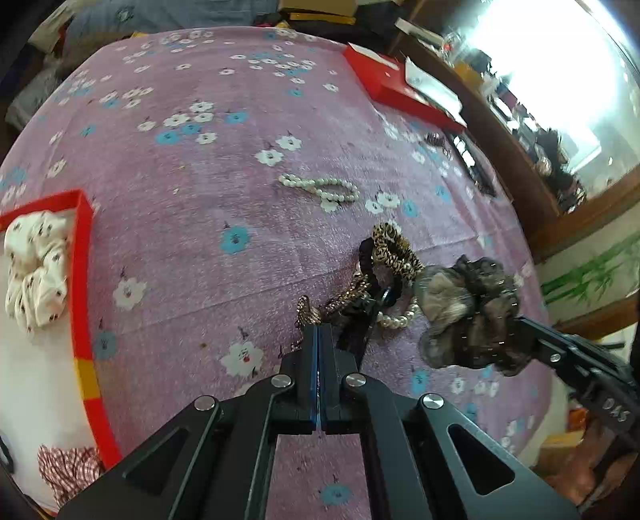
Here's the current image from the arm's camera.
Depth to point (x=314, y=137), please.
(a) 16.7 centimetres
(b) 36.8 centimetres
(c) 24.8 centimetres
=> (c)
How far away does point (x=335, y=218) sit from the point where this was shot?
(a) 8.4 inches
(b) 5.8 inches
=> (a)
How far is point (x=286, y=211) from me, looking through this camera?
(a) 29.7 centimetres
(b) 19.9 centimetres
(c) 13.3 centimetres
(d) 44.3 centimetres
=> (b)
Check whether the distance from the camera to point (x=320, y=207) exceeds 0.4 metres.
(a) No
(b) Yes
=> (a)
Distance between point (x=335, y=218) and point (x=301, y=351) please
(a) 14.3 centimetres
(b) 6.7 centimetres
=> (a)
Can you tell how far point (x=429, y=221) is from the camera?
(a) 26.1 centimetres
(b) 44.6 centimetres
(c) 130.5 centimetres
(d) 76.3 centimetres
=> (a)
